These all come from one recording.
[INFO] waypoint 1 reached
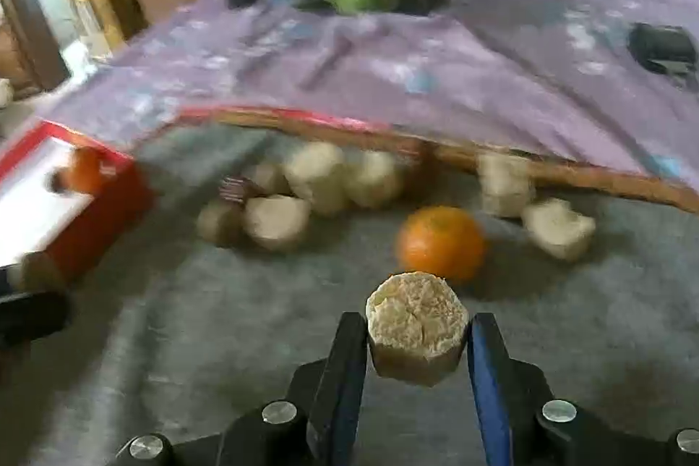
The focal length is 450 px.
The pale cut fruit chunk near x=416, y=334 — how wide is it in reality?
27 mm.
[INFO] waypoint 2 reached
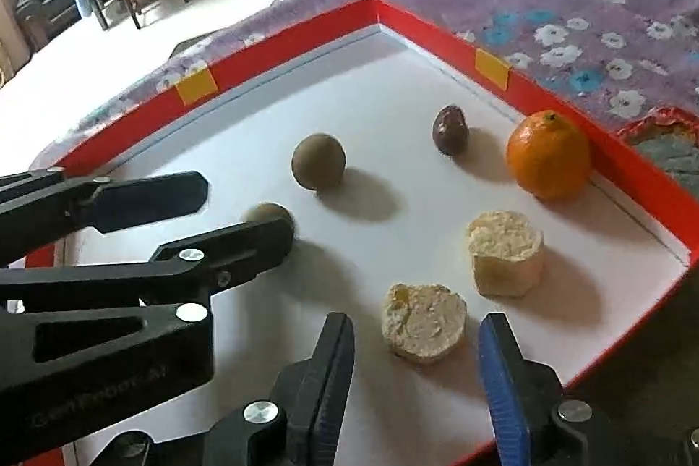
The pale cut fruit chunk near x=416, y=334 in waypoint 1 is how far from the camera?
114 mm.
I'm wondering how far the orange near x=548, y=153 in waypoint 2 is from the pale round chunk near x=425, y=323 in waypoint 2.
78 mm.
